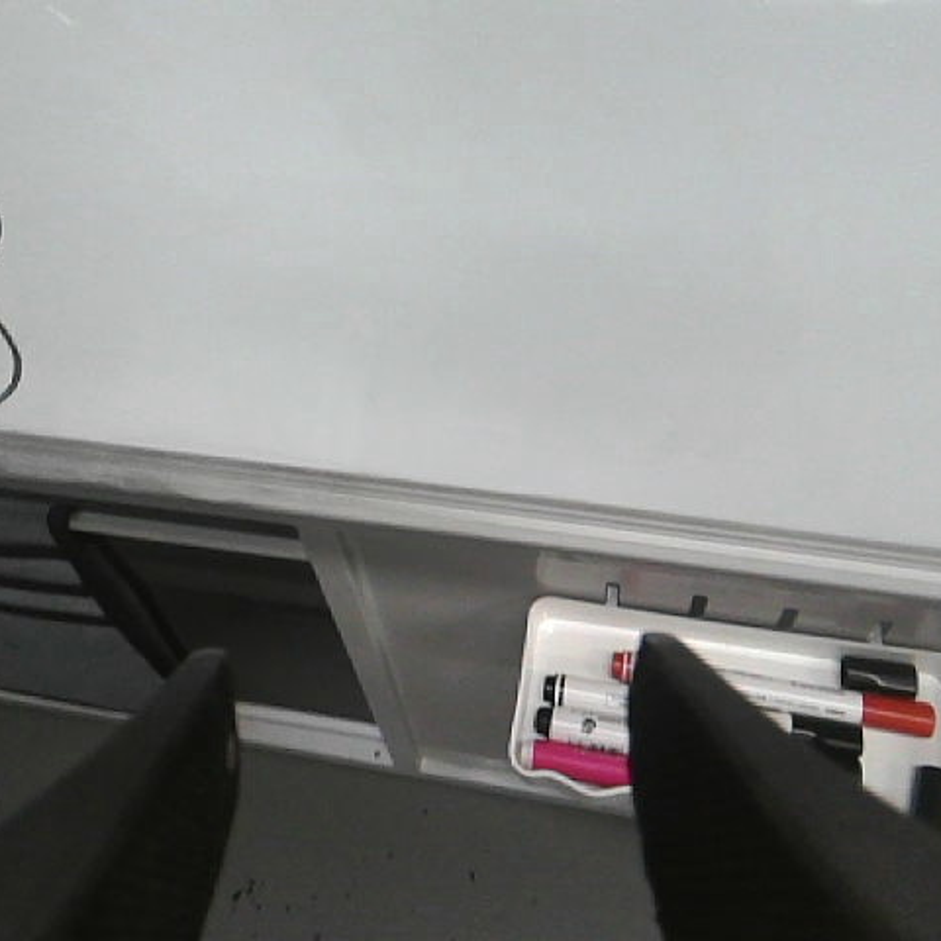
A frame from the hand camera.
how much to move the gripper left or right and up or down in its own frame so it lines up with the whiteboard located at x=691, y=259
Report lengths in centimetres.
Shift 8.1 cm right and 2.1 cm up.
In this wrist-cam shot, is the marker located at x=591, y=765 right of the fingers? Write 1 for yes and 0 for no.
1
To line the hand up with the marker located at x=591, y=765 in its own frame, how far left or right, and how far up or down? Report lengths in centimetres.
It's 7.4 cm right and 21.6 cm down.
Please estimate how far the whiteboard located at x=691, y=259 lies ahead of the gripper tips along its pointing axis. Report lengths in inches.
Around 7.9 in to go.
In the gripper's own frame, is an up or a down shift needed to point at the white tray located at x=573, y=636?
Go down.
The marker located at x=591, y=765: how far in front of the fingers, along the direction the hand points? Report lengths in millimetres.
About 259 mm.
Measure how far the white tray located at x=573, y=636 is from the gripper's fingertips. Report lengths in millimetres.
Looks like 366 mm.
